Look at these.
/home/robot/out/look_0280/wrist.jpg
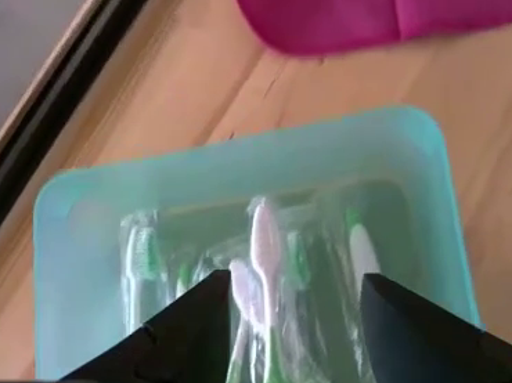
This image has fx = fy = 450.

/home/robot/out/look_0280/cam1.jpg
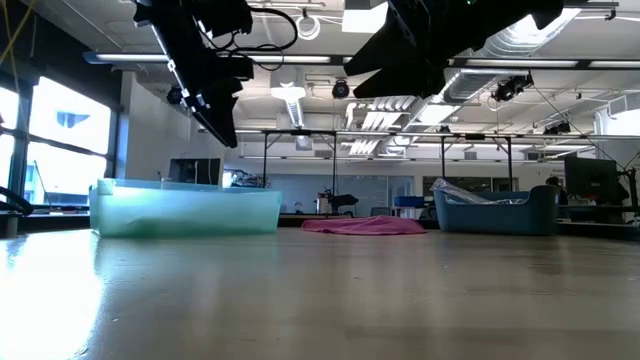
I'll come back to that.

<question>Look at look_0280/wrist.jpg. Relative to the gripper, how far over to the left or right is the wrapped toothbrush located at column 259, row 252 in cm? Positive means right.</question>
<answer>-0.9</answer>
